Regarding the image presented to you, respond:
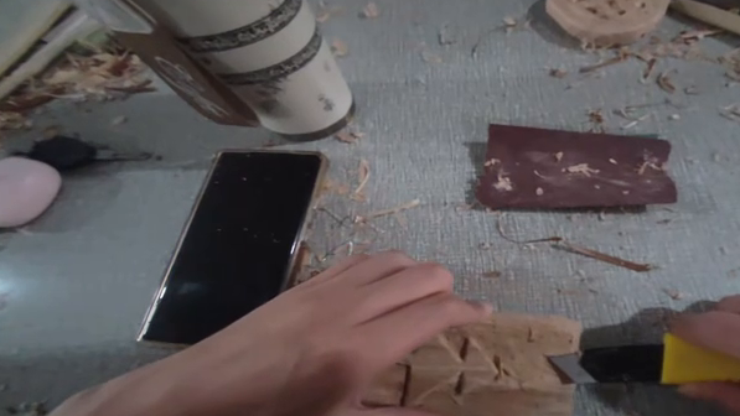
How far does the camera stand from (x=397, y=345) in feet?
0.478

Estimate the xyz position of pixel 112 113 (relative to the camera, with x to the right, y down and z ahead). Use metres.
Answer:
(-0.187, -0.093, 0.358)

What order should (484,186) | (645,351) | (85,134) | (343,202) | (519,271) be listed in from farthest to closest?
(85,134), (343,202), (484,186), (519,271), (645,351)

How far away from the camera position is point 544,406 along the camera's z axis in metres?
0.158

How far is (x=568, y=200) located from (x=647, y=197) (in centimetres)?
4.4

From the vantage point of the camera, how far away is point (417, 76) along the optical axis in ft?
0.985

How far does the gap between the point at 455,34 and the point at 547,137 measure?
151 mm

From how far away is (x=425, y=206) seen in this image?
9.66 inches

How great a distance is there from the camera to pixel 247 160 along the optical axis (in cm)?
28.6

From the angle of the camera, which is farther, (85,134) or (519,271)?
(85,134)

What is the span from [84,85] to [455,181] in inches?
12.46

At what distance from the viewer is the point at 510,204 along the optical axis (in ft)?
0.728

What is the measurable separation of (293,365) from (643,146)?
24.2cm

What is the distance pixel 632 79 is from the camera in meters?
0.249

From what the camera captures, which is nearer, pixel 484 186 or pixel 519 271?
pixel 519 271

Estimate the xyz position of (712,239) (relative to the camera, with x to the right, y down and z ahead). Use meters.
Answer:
(0.192, 0.023, 0.183)

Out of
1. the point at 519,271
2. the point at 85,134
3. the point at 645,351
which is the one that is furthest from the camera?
the point at 85,134

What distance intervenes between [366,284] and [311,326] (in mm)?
31

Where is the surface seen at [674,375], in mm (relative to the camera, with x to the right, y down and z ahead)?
(129, 95, 136)

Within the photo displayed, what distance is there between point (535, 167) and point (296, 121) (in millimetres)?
155

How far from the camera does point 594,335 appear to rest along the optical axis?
179mm

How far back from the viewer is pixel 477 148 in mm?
256
